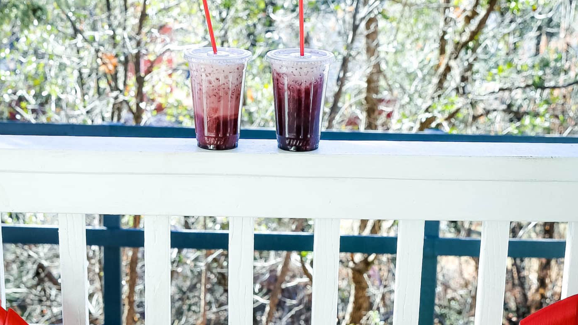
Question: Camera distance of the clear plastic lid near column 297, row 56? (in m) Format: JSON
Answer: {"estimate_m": 1.91}

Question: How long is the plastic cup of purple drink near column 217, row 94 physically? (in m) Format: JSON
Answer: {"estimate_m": 0.15}

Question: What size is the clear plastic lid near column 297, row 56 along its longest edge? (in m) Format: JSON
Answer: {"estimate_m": 0.09}

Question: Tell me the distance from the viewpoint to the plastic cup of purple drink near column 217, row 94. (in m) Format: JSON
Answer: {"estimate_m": 1.94}

